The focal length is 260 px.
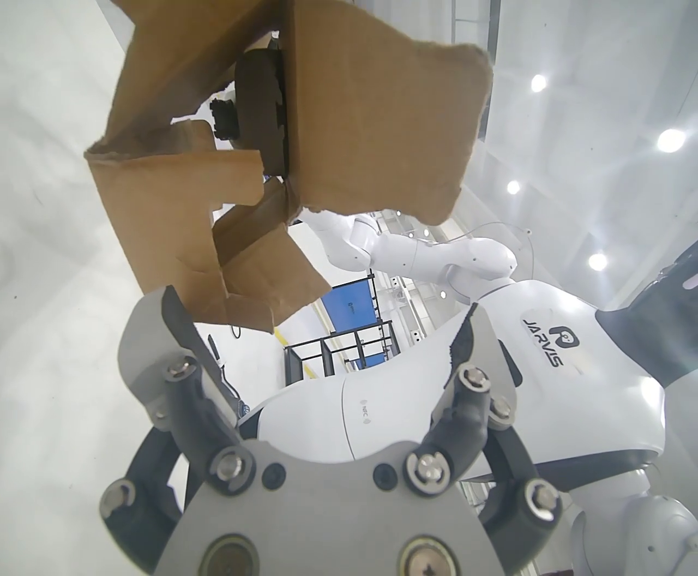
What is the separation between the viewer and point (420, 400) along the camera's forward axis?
1.333ft

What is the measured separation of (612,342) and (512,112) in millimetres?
4747

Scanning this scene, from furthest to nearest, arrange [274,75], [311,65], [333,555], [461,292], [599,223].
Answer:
[599,223]
[461,292]
[274,75]
[311,65]
[333,555]

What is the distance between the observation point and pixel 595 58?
91.80 inches

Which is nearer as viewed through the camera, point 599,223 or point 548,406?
point 548,406

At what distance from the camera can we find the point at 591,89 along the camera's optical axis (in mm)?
2508

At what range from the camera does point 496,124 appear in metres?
3.904

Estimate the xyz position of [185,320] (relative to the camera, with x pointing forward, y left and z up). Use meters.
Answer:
(0.094, 0.054, -0.010)

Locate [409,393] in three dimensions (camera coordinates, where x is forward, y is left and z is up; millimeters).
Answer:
(421, -124, -162)

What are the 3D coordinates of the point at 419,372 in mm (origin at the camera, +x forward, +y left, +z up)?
(429, -143, -132)

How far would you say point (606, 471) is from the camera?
280 millimetres

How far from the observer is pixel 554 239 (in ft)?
12.056

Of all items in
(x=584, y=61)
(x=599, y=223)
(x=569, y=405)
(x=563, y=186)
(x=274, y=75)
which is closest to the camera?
(x=274, y=75)

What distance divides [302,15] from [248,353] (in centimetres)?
198.6

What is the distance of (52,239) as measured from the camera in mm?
233

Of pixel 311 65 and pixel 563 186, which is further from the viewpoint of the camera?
pixel 563 186

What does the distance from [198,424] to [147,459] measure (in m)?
0.021

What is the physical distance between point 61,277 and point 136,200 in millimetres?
245

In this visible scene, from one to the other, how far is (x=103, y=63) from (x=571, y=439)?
0.800 meters

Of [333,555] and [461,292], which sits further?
[461,292]

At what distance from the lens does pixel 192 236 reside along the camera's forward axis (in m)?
0.098

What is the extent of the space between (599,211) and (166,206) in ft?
14.610

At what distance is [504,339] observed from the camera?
0.362m
